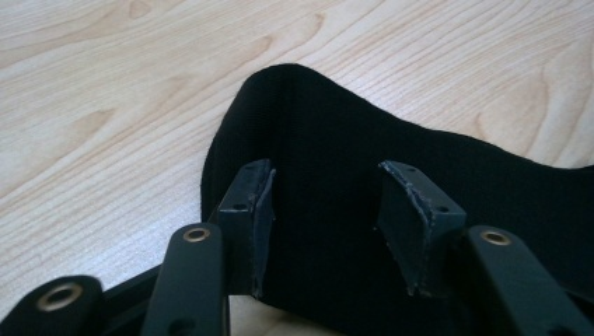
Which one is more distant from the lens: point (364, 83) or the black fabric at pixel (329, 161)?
Point (364, 83).
